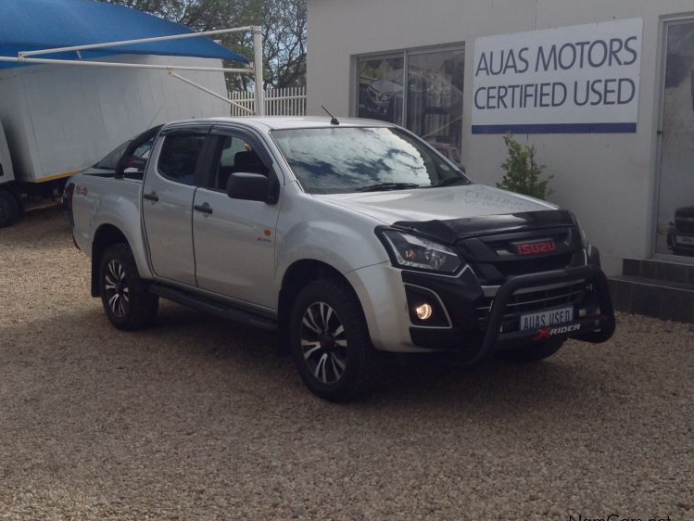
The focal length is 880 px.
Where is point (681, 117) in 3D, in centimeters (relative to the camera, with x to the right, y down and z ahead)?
(313, -134, 824)

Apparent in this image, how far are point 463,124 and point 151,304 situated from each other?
457 centimetres

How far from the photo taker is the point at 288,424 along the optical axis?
17.4ft

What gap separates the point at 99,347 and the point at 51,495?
2.95m

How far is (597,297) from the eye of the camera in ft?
17.7

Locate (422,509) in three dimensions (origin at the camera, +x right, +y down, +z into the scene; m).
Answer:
(0.35, 1.16, 4.12)

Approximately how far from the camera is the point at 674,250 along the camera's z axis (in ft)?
27.5

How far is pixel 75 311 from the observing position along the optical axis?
865 cm

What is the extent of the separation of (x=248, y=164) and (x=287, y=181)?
57 cm

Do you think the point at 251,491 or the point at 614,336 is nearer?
the point at 251,491

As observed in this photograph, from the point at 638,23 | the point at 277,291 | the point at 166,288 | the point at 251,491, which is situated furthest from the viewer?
the point at 638,23

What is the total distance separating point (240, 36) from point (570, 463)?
2762 cm

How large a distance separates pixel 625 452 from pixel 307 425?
181cm

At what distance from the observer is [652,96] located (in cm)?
835

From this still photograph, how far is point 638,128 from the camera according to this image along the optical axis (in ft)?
27.8

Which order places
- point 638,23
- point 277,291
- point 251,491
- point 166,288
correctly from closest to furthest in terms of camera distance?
point 251,491
point 277,291
point 166,288
point 638,23

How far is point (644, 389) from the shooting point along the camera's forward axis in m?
5.88

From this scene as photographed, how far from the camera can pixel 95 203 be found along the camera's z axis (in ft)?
25.7

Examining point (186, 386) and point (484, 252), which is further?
point (186, 386)

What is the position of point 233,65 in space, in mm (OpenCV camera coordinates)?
(-4059, -7003, 31635)

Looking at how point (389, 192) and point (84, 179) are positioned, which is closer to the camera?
point (389, 192)

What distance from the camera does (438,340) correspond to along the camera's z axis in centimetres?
497

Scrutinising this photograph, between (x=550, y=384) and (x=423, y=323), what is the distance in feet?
4.72
